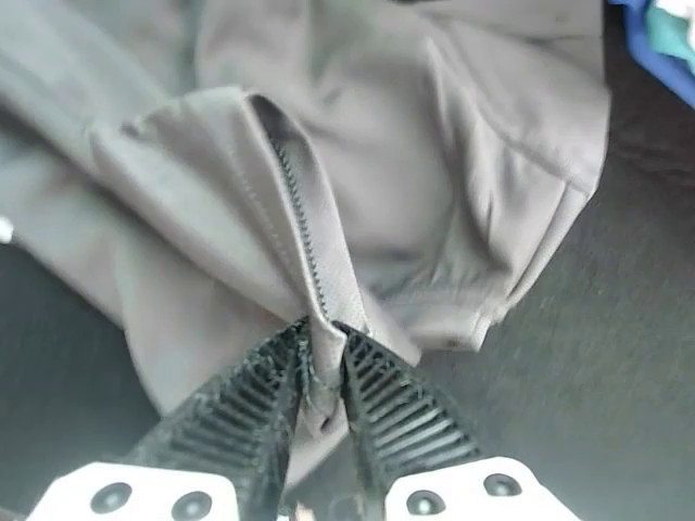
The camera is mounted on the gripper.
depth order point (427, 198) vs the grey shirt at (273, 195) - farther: Point (427, 198).
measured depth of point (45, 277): 19.4 centimeters.
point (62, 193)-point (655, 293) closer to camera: Point (62, 193).
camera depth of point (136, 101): 16.1 centimeters.
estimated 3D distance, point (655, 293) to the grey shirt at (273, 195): 19.0 centimeters.
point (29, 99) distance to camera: 15.3 centimeters.
